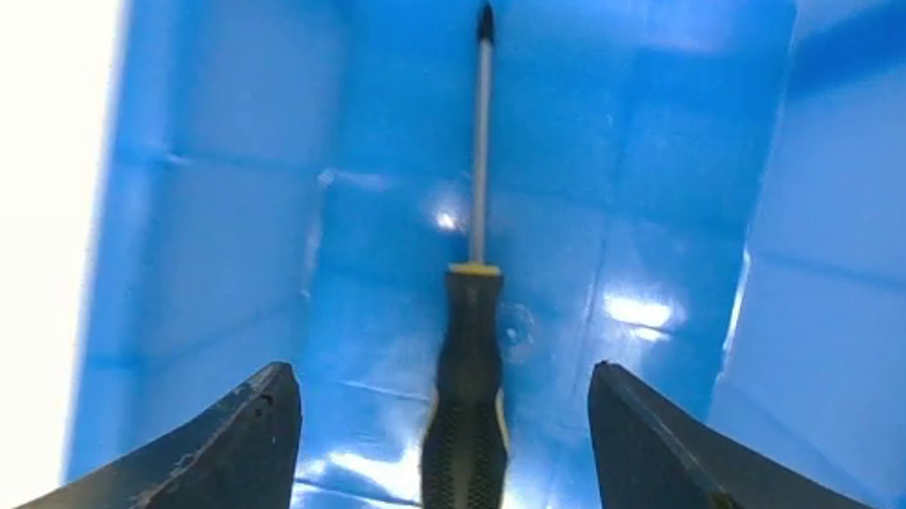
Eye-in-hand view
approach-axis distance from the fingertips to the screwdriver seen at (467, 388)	35 mm
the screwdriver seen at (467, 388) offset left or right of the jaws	5 mm right
